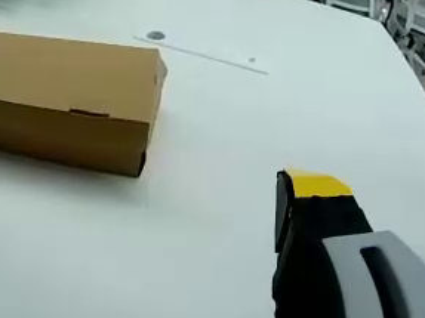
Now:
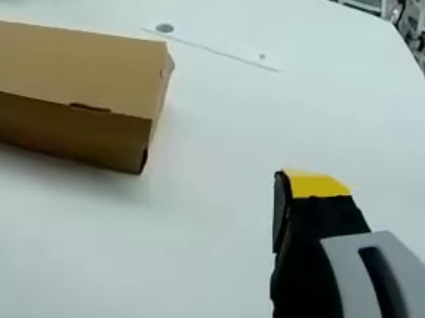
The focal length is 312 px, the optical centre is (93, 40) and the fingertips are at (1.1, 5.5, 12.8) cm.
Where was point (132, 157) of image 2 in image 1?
[131, 160]
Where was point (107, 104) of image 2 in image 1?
[106, 109]
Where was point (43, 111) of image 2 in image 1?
[42, 118]
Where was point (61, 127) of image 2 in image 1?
[60, 134]
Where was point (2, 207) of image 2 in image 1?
[4, 213]
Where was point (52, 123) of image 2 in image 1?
[51, 130]
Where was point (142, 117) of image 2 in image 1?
[140, 121]
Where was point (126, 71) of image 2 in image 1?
[121, 78]
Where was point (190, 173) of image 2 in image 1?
[187, 175]
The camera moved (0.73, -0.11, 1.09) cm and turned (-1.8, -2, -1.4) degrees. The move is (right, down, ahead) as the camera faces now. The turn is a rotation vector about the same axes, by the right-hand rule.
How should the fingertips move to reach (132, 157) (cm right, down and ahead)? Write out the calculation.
Same point in image 1: (131, 160)
Lens distortion: small
With the camera's turn undone = (131, 160) rotated by (1.8, 2, 1.4) degrees = (139, 150)
Disparity in x = 139 − 132 = 7 px, too small to triangulate
Depth ≈ 31.2 cm
Right of the camera ≈ 4.2 cm
Down from the camera ≈ 12.4 cm
Offset = (right, down, depth) − fingertips = (4.2, 12.4, 31.2) − (1.1, 5.5, 12.8) = (3.1, 6.9, 18.4) cm
Between the fingers? no
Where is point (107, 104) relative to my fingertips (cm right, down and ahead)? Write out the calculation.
Same point in image 1: (106, 109)
Lens distortion: small
With the camera's turn undone = (106, 109) rotated by (1.8, 2, 1.4) degrees = (115, 99)
Disparity in x = 115 − 107 = 8 px, too small to triangulate
Depth ≈ 29.8 cm
Right of the camera = (x − centre x) × depth ÷ focal length = (107 − 93) × 29.8 ÷ 312 = 1.3 cm
Down from the camera = (y − centre y) × depth ÷ focal length = (104 − 40) × 29.8 ÷ 312 = 6.1 cm
Offset = (right, down, depth) − fingertips = (1.3, 6.1, 29.8) − (1.1, 5.5, 12.8) = (0.2, 0.6, 17.0) cm
Between the fingers? no
